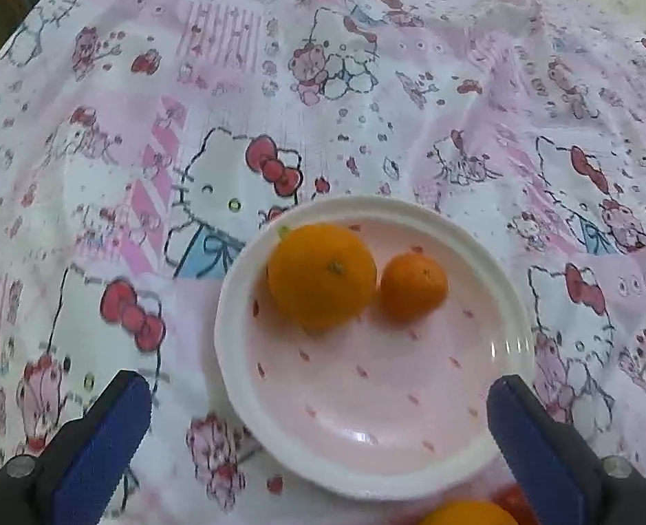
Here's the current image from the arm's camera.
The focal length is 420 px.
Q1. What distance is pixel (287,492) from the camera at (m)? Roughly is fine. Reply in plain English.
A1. 0.20 m or so.

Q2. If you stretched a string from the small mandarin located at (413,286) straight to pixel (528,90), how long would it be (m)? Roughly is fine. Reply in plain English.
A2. 0.33 m or so.

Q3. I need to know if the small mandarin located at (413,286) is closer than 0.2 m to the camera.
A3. nope

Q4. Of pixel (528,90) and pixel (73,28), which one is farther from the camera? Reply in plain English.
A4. Pixel (528,90) sits farther back.

